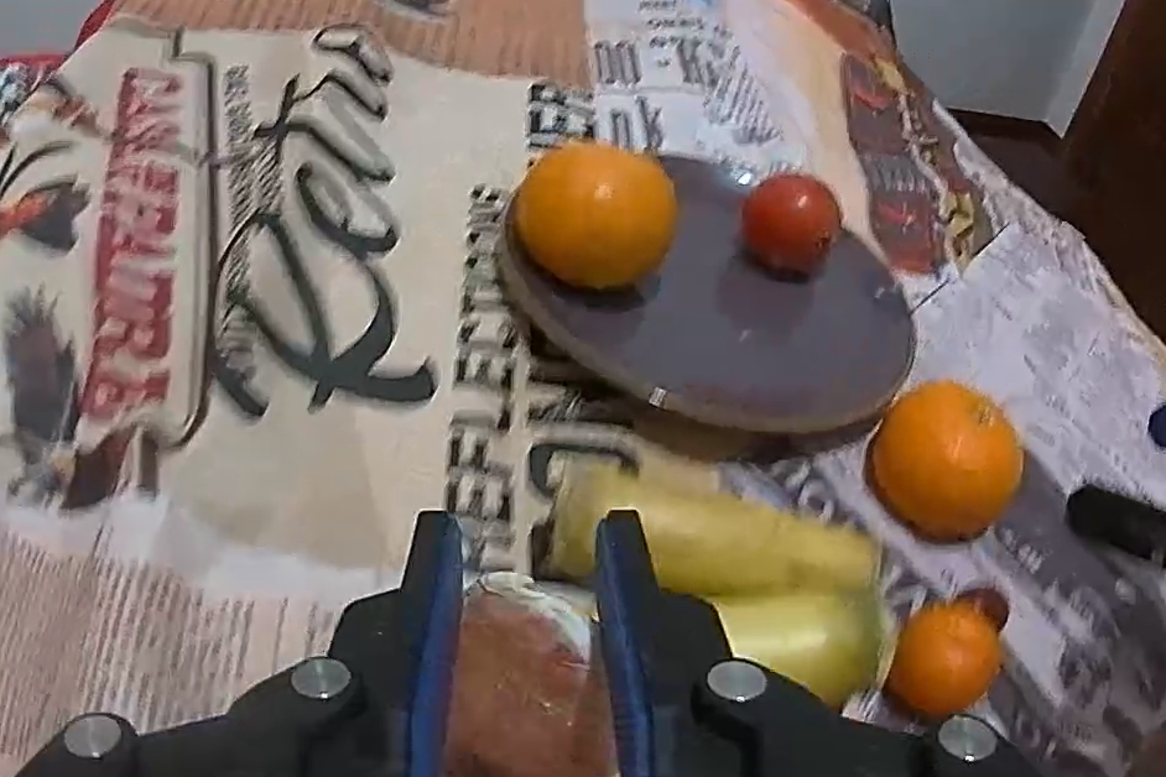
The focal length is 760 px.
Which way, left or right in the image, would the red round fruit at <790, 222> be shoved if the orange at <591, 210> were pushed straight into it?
Right
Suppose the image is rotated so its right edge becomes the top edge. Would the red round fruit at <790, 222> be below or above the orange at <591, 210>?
Above
